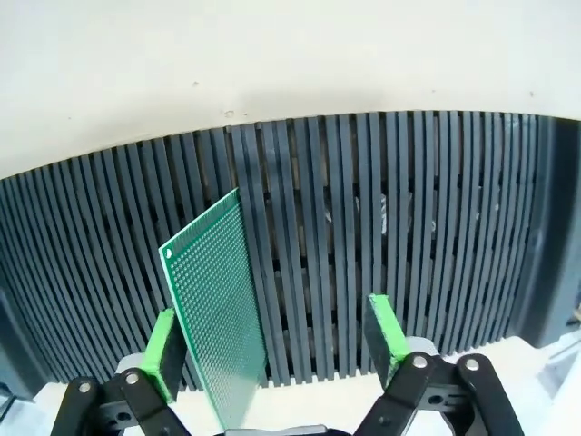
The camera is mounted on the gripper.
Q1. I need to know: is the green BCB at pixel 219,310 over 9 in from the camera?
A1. No.

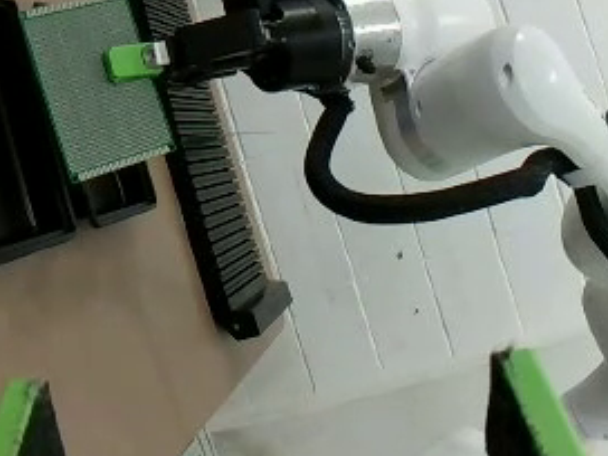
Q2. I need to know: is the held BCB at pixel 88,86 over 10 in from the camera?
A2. Yes.

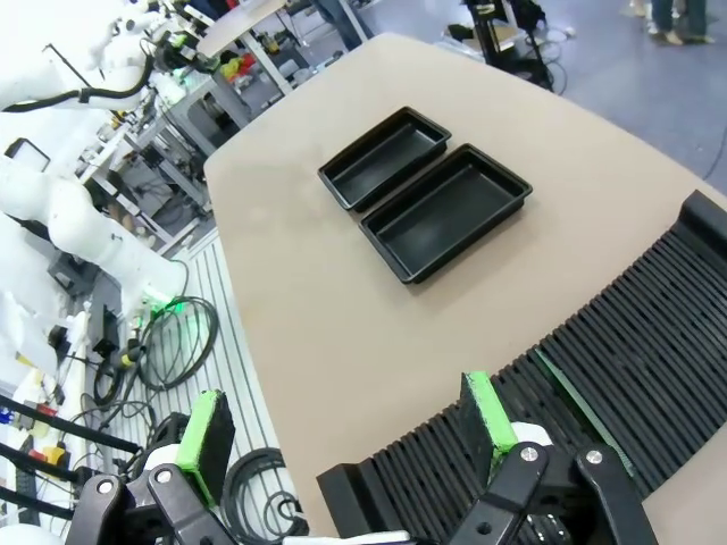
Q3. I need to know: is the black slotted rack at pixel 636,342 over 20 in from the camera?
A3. No.

